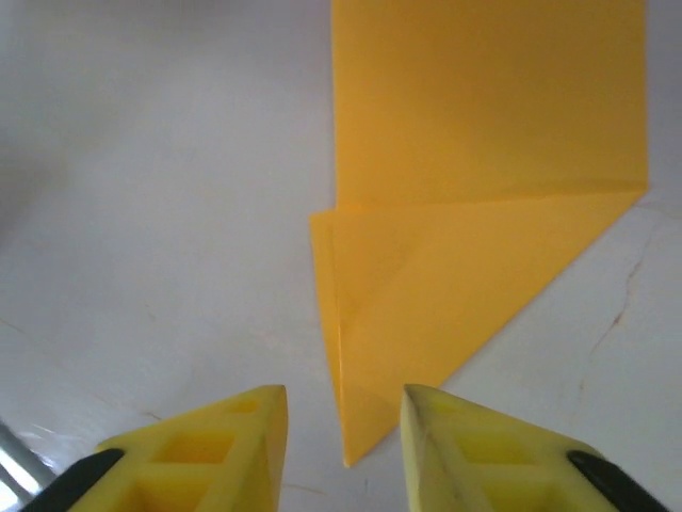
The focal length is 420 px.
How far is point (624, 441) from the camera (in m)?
0.13
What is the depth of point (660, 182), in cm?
12.2
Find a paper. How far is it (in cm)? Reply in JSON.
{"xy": [491, 117], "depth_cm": 13.9}
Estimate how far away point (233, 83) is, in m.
0.18
